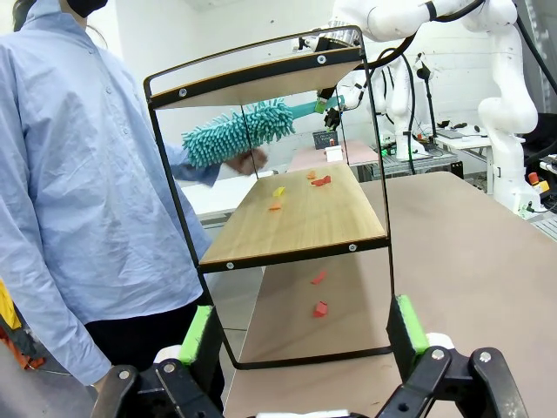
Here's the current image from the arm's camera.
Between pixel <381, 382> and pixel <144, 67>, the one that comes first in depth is pixel <381, 382>.
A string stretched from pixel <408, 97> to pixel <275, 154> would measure 1.90 m.
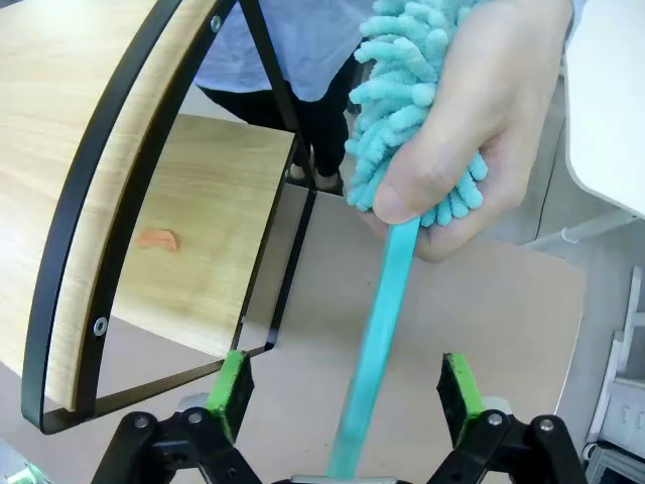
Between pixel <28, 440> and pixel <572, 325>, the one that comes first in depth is pixel <572, 325>.
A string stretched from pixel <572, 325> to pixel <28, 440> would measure 0.98 m.
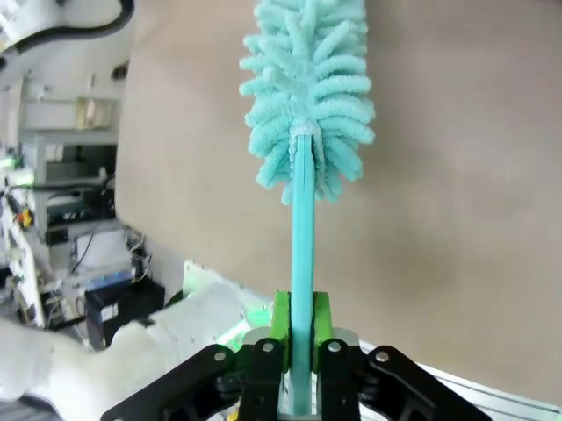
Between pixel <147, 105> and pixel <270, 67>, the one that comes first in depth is pixel <270, 67>.
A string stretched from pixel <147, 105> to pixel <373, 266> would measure 0.47 m.
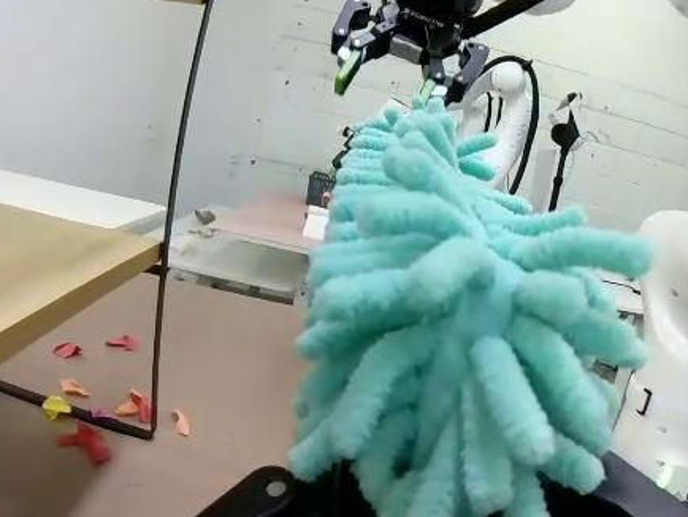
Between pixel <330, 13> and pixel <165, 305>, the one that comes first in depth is pixel <165, 305>.
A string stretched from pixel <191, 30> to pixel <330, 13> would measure 0.85 m.
